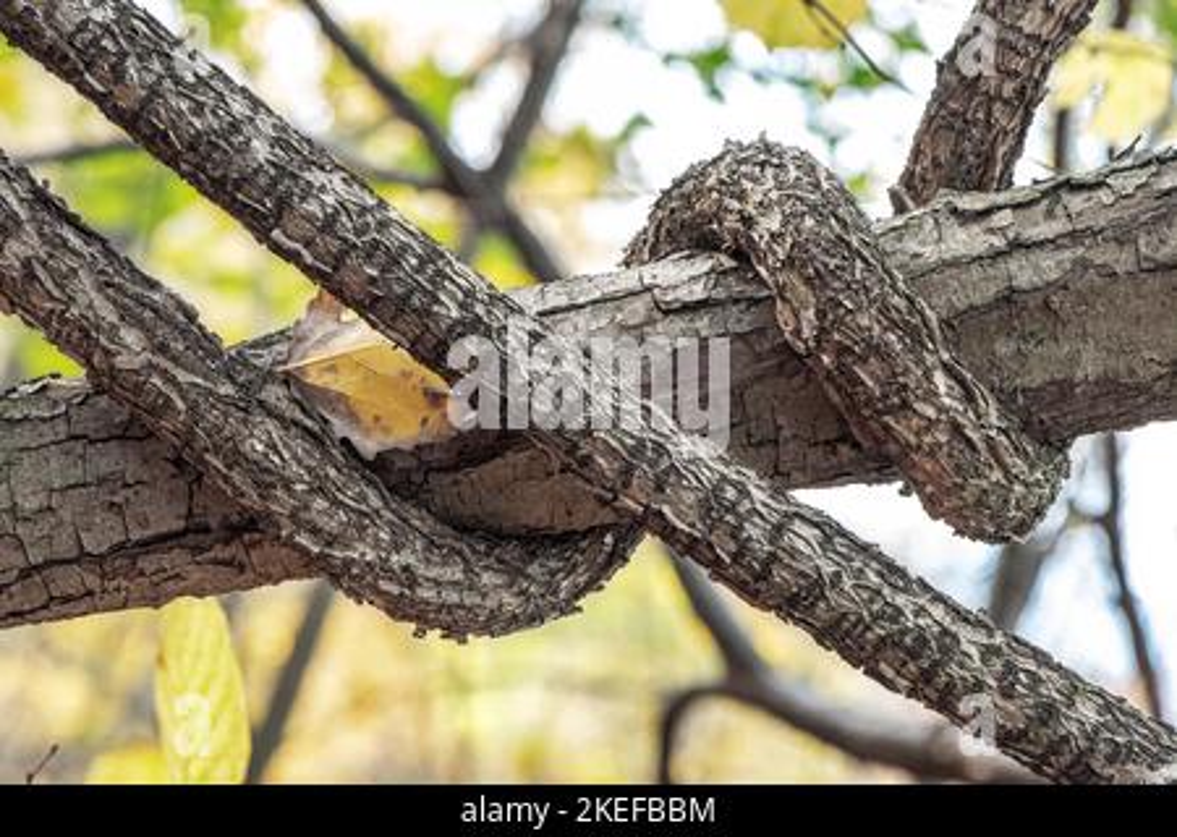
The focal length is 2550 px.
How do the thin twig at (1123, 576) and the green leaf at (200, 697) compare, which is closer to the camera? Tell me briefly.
The nearer one is the green leaf.
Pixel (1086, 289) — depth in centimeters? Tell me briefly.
About 97.4 cm.
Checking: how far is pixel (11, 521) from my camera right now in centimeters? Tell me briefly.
96.6 cm or so.
